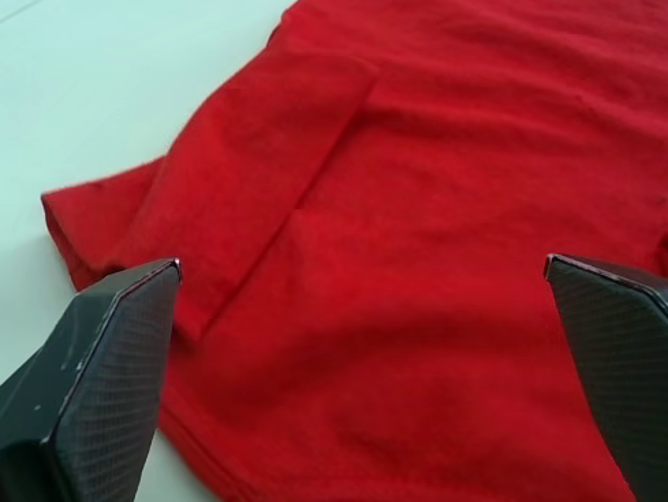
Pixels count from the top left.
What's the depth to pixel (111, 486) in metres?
0.066 metres
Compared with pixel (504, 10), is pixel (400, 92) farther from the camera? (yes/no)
No
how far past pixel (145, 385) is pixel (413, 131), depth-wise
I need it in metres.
0.128 metres
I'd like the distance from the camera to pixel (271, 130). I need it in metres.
0.189 metres
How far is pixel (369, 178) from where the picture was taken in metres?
0.194 metres
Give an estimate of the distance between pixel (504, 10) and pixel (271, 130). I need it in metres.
0.152 metres
